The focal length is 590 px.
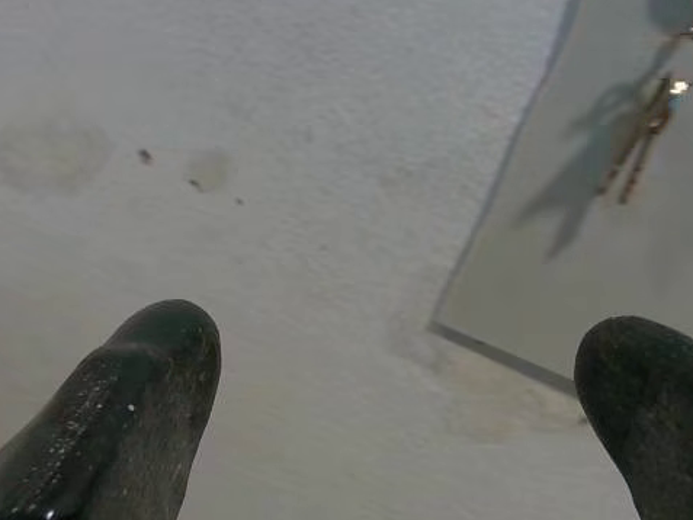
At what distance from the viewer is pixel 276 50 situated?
0.292 meters

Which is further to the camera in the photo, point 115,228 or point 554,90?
point 115,228

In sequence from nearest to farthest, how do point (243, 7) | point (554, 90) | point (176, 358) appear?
point (176, 358), point (554, 90), point (243, 7)

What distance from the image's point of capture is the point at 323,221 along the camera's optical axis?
30.3 cm

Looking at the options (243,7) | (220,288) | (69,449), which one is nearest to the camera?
(69,449)

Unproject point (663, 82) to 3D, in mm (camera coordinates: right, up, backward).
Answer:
(136, 77, -250)

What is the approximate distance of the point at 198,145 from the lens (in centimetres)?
31.1

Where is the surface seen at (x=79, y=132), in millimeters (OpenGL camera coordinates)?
(-148, 70, -326)

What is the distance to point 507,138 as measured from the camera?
27.3 cm

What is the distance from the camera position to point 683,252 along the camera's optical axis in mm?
260

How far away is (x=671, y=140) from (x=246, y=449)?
10.84 inches

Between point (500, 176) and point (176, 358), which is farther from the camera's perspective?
point (500, 176)

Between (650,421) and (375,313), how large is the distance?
227 mm

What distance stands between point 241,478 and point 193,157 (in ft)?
0.621

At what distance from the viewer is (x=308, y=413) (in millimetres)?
326

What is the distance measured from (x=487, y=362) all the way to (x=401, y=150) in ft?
0.379

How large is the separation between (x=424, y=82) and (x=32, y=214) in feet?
0.777

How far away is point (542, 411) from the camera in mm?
293

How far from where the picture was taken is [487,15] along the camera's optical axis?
0.266m

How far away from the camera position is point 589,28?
0.836 feet

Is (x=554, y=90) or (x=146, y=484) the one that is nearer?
(x=146, y=484)

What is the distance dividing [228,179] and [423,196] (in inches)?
4.06

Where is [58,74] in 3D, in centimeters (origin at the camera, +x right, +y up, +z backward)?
(-15.6, 10.0, -32.2)
